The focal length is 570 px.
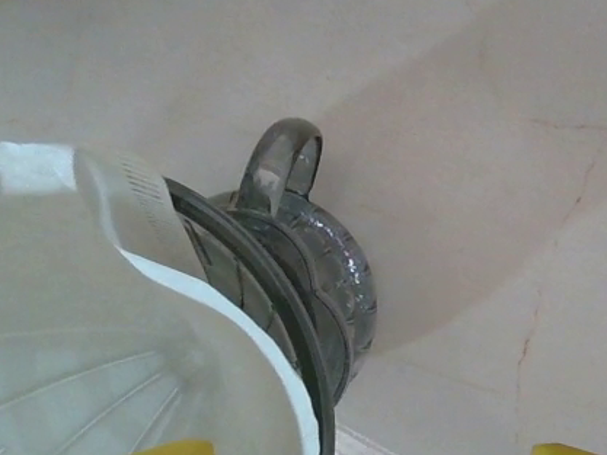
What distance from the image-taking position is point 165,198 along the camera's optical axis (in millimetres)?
108

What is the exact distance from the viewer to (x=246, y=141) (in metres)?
0.287

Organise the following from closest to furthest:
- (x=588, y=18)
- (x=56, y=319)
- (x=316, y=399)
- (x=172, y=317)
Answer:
(x=316, y=399), (x=56, y=319), (x=172, y=317), (x=588, y=18)

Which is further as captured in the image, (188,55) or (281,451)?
(188,55)

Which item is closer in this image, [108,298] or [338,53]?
[108,298]

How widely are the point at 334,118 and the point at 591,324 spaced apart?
16.0 cm

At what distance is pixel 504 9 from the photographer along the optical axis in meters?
0.268

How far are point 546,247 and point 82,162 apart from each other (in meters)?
0.224

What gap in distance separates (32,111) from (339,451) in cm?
22.9

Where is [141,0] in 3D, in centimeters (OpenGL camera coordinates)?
(-7.8, 11.0, -29.6)

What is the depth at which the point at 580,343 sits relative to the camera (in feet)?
0.855

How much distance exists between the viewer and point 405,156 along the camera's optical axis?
10.82 inches

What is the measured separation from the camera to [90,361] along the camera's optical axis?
16.4 centimetres

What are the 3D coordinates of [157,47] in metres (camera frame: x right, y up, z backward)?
(-0.070, 0.088, -0.294)

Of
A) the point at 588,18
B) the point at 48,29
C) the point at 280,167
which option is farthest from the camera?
the point at 48,29

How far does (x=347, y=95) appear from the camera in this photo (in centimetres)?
27.9

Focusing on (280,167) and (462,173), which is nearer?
(280,167)

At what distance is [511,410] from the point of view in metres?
0.266

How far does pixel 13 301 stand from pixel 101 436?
0.047 m

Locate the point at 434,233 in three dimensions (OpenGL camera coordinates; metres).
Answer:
(0.063, -0.003, -0.272)

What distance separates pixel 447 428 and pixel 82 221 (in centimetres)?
21.3

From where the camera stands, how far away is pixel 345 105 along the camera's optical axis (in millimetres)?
280

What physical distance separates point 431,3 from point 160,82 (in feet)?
0.448
